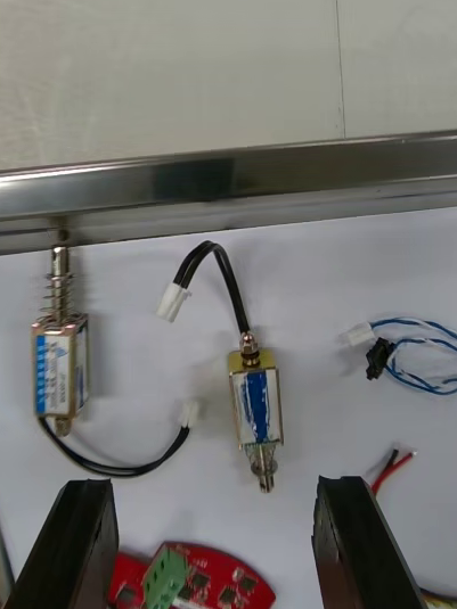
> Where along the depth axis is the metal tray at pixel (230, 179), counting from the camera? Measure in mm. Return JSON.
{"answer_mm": 111}
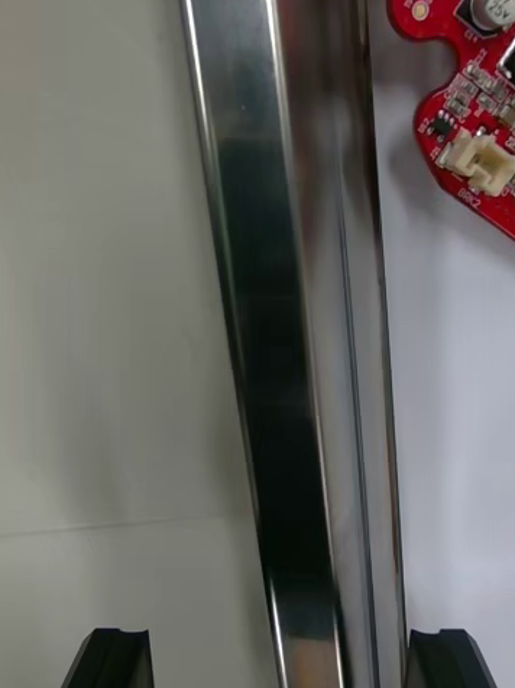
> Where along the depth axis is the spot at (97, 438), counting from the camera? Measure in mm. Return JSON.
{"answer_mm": 114}
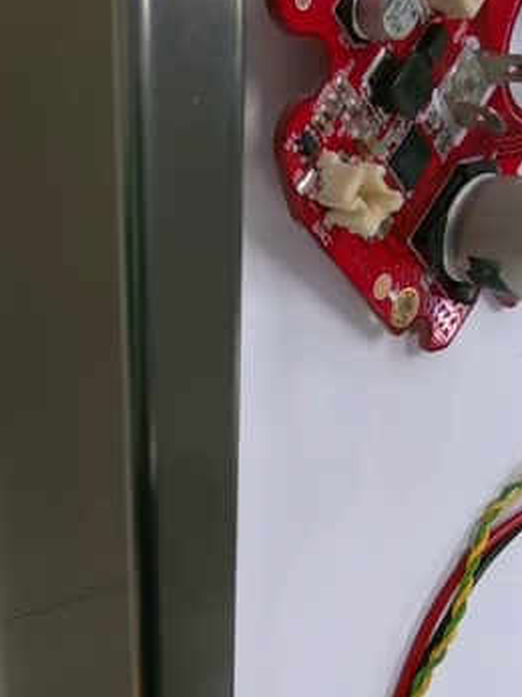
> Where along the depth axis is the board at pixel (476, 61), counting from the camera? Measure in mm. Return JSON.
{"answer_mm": 130}
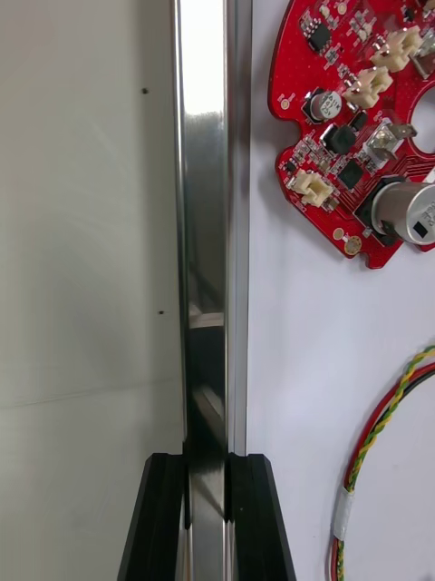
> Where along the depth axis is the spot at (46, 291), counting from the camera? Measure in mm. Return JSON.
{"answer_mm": 118}
